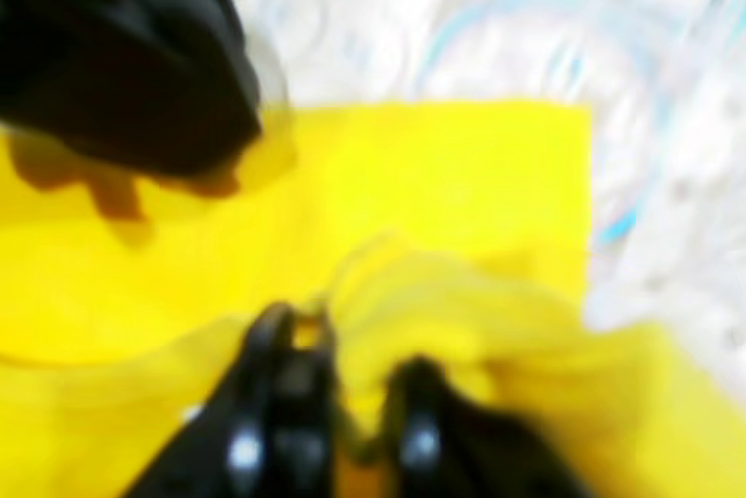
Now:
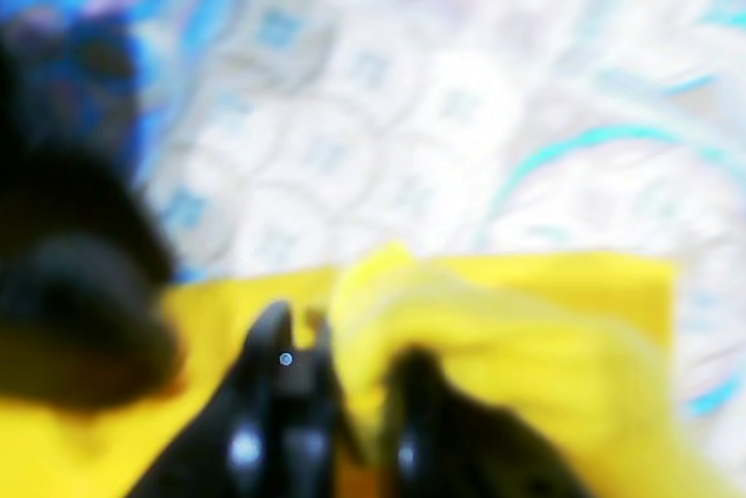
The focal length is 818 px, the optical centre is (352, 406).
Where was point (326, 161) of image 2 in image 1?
[279, 16]
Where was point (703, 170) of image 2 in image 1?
[603, 33]
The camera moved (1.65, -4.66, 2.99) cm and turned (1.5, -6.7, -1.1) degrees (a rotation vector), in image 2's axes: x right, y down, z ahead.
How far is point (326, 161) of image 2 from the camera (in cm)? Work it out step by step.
Match in image 1: (279, 16)
Lens distortion: small
Corrected for the turn = (279, 16) rotated by (-1.5, 6.7, 1.1) degrees = (382, 43)
Shift in y = 43 − 161 = -118 px
Pixels from centre = 43 − 406 = -363 px
Depth = (focal length × move down − pixels from centre × move ahead) ÷ shift = (818 × (-4.66) − (-363) × 2.99) ÷ (-118) = (-3811.88 − (-1085.37)) ÷ (-118) = -2726.51 ÷ (-118) = 23.1 cm
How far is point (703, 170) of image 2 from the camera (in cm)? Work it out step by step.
Match in image 1: (603, 33)
Lens distortion: small
Corrected for the turn = (603, 33) rotated by (-1.5, 6.7, 1.1) degrees = (716, 49)
Shift in y = 49 − 170 = -121 px
Pixels from centre = 49 − 406 = -357 px
Depth = (focal length × move down − pixels from centre × move ahead) ÷ shift = (818 × (-4.66) − (-357) × 2.99) ÷ (-121) = (-3811.88 − (-1067.43)) ÷ (-121) = -2744.45 ÷ (-121) = 22.7 cm
